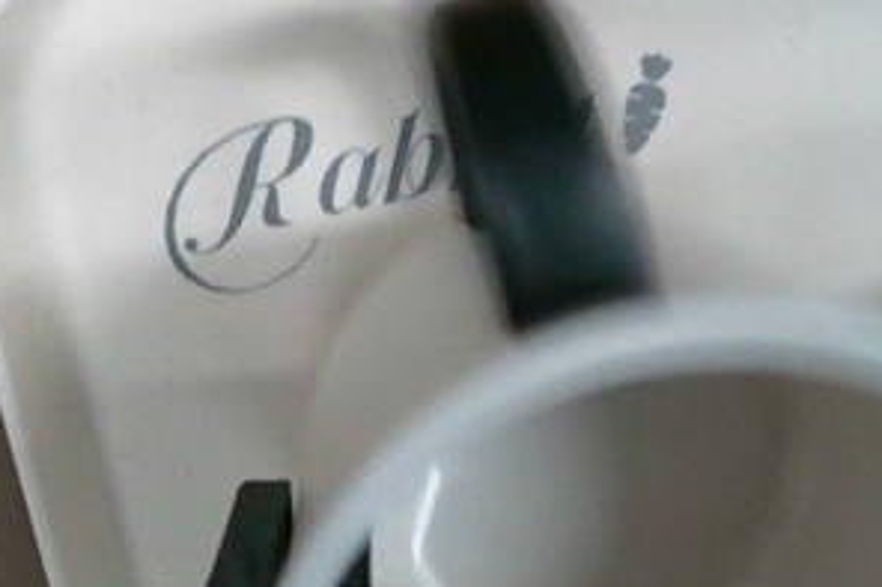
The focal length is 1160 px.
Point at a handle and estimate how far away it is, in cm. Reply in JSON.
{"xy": [546, 201], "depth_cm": 14.5}
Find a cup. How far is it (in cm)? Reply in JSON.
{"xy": [817, 508], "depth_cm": 18.2}
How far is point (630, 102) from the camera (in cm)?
19.1
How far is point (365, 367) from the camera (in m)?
0.183
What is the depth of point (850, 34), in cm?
19.6
